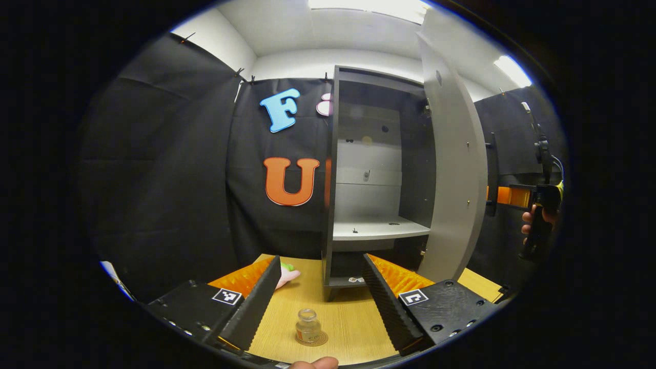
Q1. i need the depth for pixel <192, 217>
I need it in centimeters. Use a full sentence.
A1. In this image, the depth of pixel <192, 217> is roughly 60.8 centimetres.

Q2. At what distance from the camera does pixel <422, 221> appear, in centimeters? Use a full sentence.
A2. From the lens, pixel <422, 221> is about 50.8 centimetres away.

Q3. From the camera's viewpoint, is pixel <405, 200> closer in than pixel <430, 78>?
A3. No.

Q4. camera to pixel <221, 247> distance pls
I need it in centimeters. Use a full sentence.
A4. From where the picture was taken, pixel <221, 247> is about 75.5 centimetres away.

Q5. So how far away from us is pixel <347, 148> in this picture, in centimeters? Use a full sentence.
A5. The camera's distance to pixel <347, 148> comes out to 69.5 centimetres.

